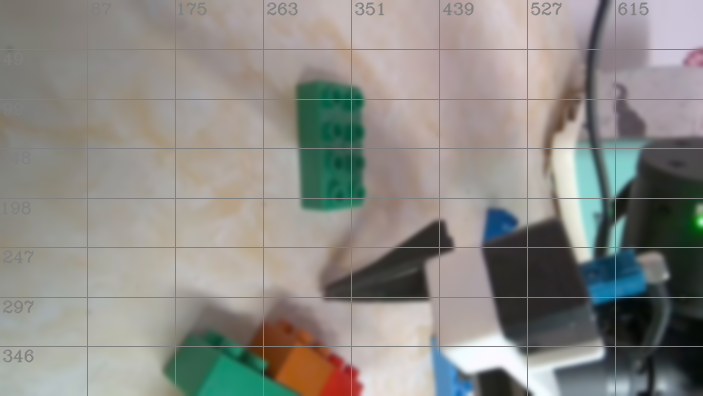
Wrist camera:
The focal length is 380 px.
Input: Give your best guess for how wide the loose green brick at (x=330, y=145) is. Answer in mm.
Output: 36
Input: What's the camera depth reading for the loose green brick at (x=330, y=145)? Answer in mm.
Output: 201
